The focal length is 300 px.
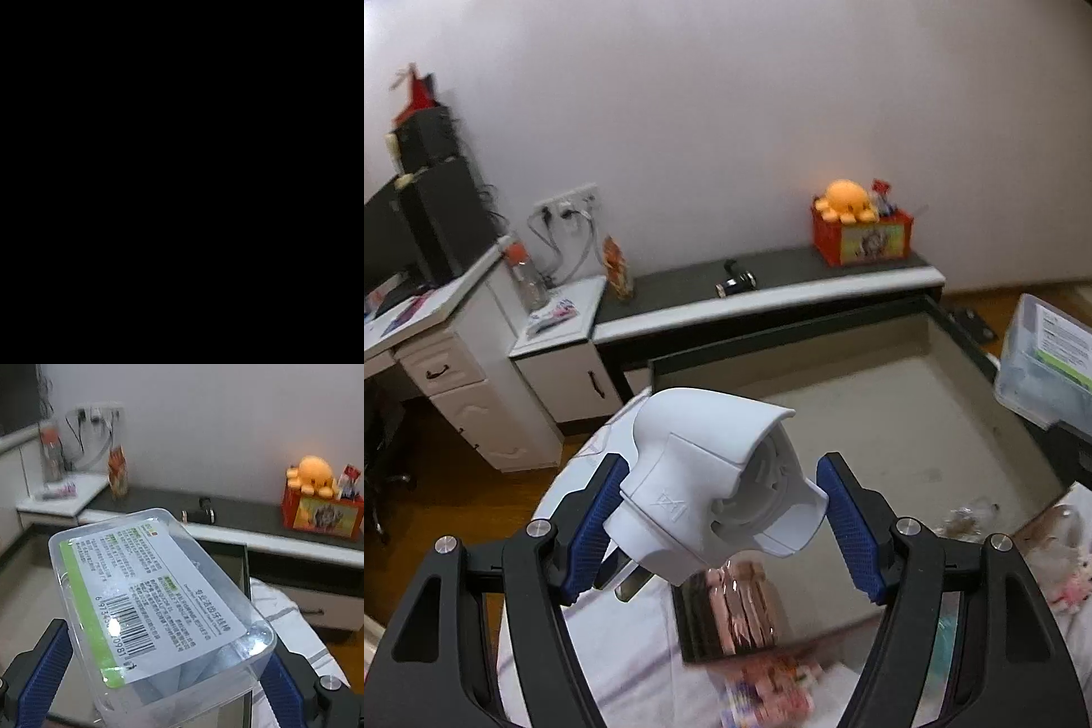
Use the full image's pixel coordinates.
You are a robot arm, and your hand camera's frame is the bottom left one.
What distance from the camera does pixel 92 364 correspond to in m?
1.098

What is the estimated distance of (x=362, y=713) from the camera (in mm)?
64

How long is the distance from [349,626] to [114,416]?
4.499 ft

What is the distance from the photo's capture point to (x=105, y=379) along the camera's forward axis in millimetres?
1130

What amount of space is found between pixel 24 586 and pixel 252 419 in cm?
109.4

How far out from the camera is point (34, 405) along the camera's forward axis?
1137 millimetres

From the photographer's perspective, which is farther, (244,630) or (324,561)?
(324,561)

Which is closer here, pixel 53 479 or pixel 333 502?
pixel 333 502

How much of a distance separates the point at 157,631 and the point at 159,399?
1.243 meters

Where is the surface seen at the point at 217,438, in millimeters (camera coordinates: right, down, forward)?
(156, -453, 1198)

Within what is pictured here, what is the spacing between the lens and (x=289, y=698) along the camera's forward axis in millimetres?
77

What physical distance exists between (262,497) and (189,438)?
1.358 ft

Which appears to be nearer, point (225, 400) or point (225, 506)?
point (225, 400)

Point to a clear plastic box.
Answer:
(159, 618)

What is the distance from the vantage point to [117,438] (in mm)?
1271

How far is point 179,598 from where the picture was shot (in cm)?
9.9

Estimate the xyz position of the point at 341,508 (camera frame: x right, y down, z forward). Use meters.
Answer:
(0.617, -0.144, 1.022)

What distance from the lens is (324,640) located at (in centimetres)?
113.0
